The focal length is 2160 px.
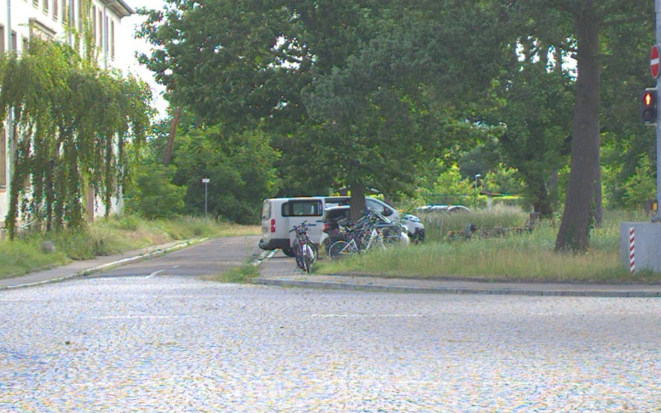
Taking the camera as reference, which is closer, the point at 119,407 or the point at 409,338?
the point at 119,407

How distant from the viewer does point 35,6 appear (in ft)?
252

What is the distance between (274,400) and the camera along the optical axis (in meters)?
16.5

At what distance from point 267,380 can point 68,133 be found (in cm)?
5423

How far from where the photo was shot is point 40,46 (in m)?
77.5

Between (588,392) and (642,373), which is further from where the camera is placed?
(642,373)

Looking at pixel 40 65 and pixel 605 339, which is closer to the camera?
pixel 605 339

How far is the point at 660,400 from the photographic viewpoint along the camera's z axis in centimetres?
1705

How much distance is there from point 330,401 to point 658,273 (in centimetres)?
2277

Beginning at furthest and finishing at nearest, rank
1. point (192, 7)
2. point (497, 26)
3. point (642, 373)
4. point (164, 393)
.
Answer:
point (192, 7) → point (497, 26) → point (642, 373) → point (164, 393)

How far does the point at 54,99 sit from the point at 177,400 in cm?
5281

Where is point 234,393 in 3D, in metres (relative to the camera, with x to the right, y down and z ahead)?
(-0.77, 1.49, 17.22)

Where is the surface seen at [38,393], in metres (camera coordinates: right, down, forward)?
(-2.40, 1.52, 17.71)

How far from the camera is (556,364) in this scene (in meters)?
20.3

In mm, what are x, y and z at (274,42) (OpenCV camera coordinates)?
(-1483, -4320, 57303)

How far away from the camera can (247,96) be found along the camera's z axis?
5798 centimetres

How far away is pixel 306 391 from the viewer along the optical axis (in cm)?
1737

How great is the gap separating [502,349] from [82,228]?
4422 centimetres

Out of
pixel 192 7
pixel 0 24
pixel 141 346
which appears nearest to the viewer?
pixel 141 346

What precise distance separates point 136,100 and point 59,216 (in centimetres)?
517

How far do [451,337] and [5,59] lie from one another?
4693 cm

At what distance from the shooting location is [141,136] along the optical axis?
7175 cm

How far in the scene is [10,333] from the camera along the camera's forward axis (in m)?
25.9
